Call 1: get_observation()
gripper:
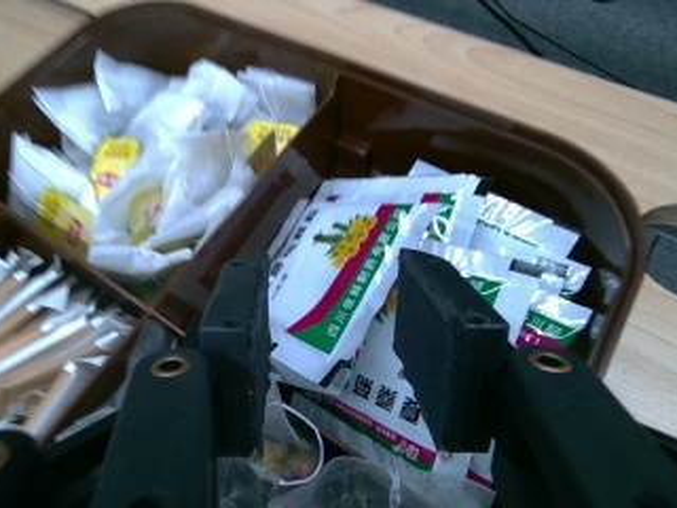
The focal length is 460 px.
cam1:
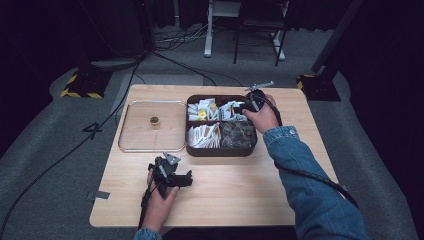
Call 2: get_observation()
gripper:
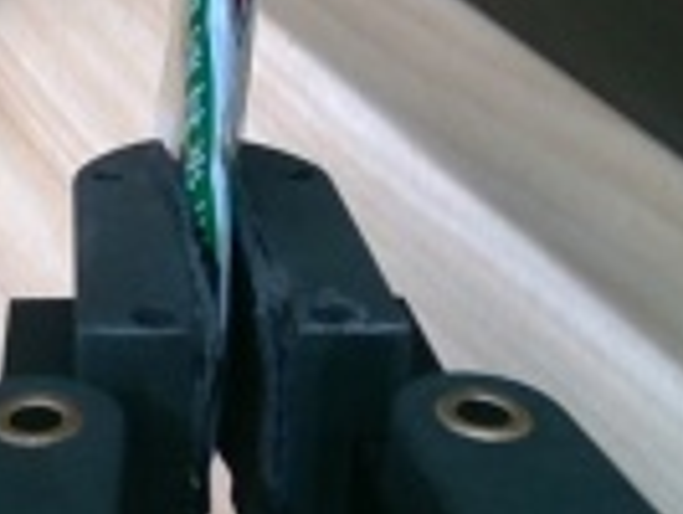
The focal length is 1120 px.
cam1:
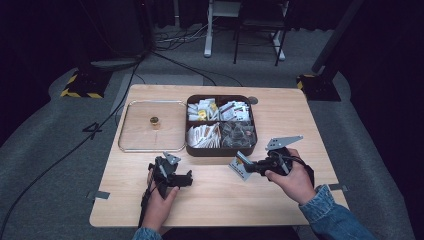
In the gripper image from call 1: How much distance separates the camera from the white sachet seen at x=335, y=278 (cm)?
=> Around 16 cm.
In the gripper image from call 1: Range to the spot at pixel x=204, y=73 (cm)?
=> Looks like 21 cm.
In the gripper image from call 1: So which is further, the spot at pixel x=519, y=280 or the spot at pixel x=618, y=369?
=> Probably the spot at pixel x=618, y=369.
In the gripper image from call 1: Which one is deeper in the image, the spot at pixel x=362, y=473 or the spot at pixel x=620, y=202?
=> The spot at pixel x=620, y=202.
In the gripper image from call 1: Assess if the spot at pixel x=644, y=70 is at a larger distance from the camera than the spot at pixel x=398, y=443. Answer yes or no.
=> Yes.
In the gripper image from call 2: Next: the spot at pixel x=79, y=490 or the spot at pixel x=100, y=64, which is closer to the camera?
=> The spot at pixel x=79, y=490.
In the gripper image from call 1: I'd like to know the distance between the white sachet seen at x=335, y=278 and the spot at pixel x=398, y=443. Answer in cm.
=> I get 6 cm.
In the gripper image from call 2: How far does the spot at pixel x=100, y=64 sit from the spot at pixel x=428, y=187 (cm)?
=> I'd say 8 cm.
